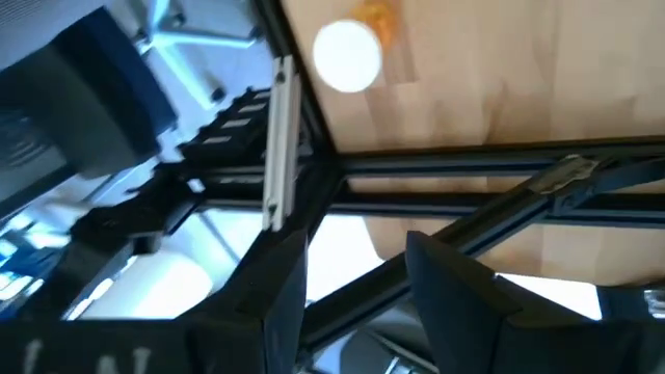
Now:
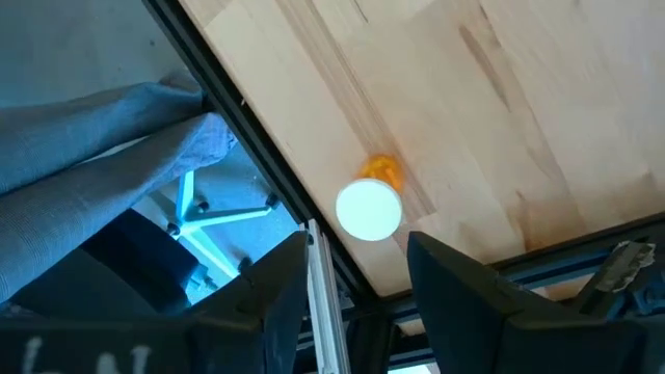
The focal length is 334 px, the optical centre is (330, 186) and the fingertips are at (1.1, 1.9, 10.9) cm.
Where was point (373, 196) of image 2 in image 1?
[356, 42]
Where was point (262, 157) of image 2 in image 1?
out of view
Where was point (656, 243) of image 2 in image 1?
[598, 162]
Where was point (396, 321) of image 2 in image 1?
[347, 176]
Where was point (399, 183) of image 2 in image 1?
[388, 38]
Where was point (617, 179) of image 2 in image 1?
[601, 96]
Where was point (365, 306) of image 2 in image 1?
[322, 156]
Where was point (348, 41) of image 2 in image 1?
out of view
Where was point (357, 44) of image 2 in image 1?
out of view
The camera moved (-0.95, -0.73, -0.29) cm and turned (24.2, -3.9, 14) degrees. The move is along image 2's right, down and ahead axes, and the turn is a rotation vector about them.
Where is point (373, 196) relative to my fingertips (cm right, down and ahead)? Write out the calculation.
In image 1: (356, 42)
Lens distortion: small, but the parallax is too slight for a reliable depth
Depth by eye ~ 21.9 cm
Right of the camera = (x - centre x) * depth / focal length = (373 - 330) * 21.9 / 334 = 2.8 cm
Down from the camera = (y - centre y) * depth / focal length = (196 - 186) * 21.9 / 334 = 0.7 cm
From the fingertips = (right, down, depth) - fingertips = (2.8, 0.7, 21.9) - (1.1, 1.9, 10.9) = (1.7, -1.2, 11.0) cm
Would closing now pinch that exact spot? no
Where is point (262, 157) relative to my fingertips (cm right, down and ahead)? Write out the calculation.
In image 1: out of view, so can't triangulate
Depth by eye ~ 30.1 cm
Right of the camera = (x - centre x) * depth / focal length = (262 - 330) * 30.1 / 334 = -6.1 cm
Down from the camera = (y - centre y) * depth / focal length = (157 - 186) * 30.1 / 334 = -2.6 cm
From the fingertips = (right, down, depth) - fingertips = (-6.1, -2.6, 30.1) - (1.1, 1.9, 10.9) = (-7.2, -4.5, 19.2) cm
Would closing now pinch that exact spot? no
